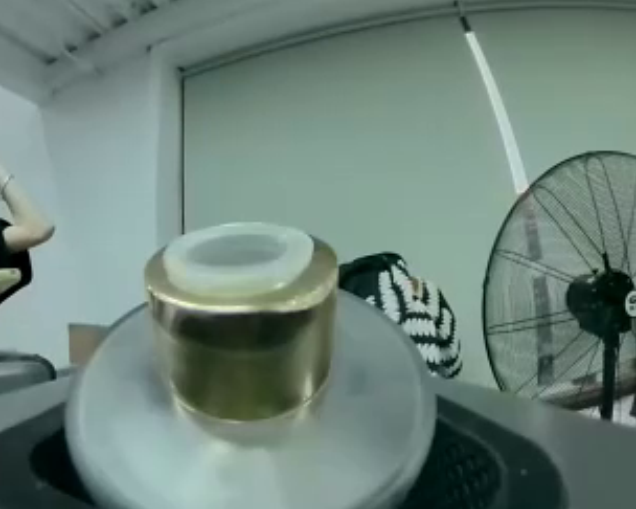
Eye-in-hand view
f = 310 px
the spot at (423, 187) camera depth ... 4.6 feet
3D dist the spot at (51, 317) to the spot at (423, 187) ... 7.1 feet
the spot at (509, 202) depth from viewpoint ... 4.4 feet
